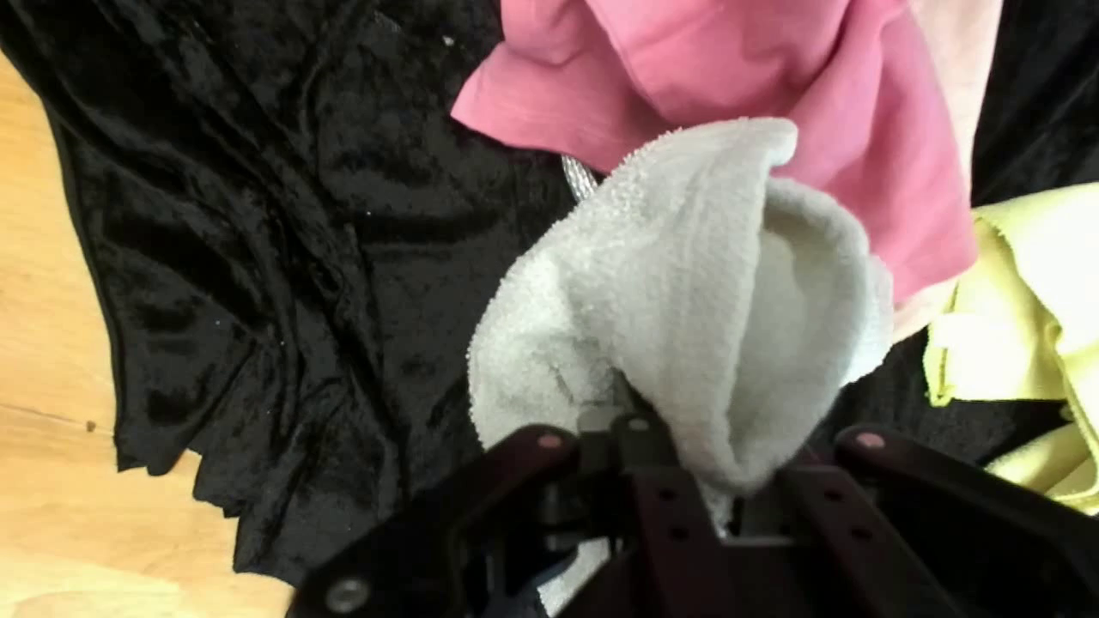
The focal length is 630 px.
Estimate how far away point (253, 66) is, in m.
0.302
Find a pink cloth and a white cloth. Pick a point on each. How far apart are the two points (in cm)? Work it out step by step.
Pink cloth: at (608, 71), depth ≈ 26.7 cm
White cloth: at (704, 284), depth ≈ 12.6 cm
Offset across the image ≈ 9.7 cm
Depth offset = 26.7 − 12.6 = 14.1 cm
Straight-line distance = √(offset across the image² + depth offset²) = √(9.7² + 14.1²) = 17.1 cm
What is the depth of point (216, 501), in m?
0.317
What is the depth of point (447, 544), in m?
0.092
